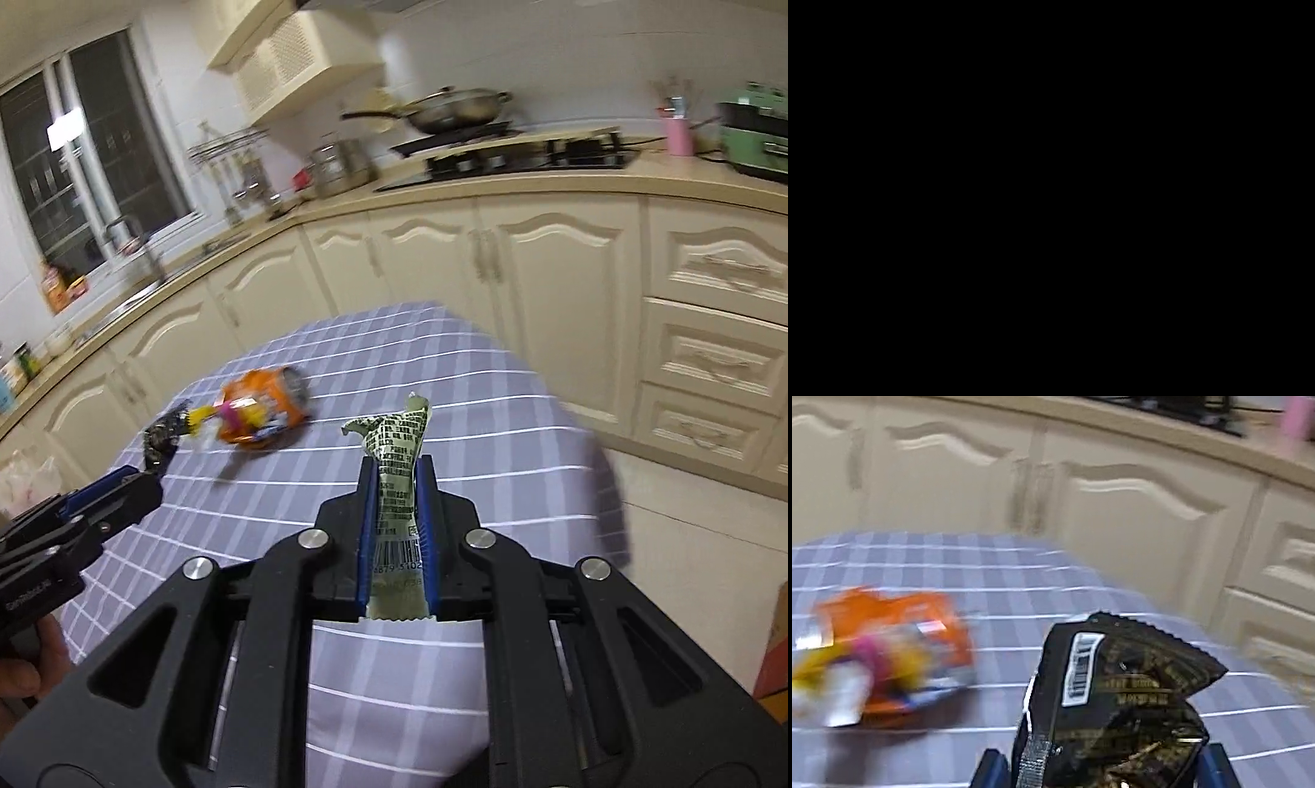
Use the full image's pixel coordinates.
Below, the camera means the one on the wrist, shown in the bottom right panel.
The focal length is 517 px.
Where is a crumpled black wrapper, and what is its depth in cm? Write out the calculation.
Pixel: (1110, 750)
Opposite edges: (1013, 748), (1194, 779)
Apparent size = √((1194 - 1013)² + (779 - 748)²) = 184 px
Physical size ≈ 4.4 cm
Distance = focal length · physical size / apparent size = 517 · 4.4 / 184 = 12.4 cm
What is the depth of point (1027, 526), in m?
1.002
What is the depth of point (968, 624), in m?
0.370
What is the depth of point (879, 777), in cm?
24.0
